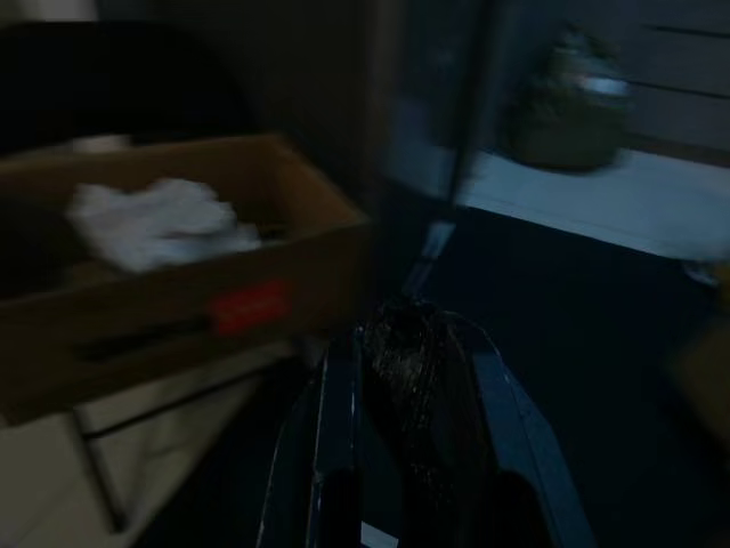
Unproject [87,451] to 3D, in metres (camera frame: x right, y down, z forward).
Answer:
(-0.448, 0.298, 0.751)

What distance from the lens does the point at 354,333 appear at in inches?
3.56

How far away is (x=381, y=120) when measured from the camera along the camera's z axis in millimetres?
811

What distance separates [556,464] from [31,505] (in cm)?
105.2

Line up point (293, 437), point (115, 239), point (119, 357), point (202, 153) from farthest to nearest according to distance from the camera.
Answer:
point (202, 153)
point (115, 239)
point (119, 357)
point (293, 437)

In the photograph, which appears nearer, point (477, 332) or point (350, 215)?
point (477, 332)

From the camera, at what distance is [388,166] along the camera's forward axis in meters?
0.870

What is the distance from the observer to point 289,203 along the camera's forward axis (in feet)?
2.671

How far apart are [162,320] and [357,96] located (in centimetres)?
50.2

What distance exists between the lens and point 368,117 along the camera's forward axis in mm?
816

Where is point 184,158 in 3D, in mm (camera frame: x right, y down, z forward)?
(-288, -175, 746)

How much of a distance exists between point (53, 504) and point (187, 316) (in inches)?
22.92

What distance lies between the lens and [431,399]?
80 millimetres

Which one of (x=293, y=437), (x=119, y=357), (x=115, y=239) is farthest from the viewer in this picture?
(x=115, y=239)

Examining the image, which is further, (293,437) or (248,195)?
(248,195)

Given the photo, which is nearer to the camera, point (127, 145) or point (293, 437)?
point (293, 437)

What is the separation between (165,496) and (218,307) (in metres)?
0.503

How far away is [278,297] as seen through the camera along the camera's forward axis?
1.936ft

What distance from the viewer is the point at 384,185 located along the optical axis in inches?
34.84

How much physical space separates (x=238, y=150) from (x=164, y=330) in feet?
1.211

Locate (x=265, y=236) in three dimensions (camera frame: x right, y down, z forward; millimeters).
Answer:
(-175, -54, 824)

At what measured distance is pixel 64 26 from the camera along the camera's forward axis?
749 millimetres
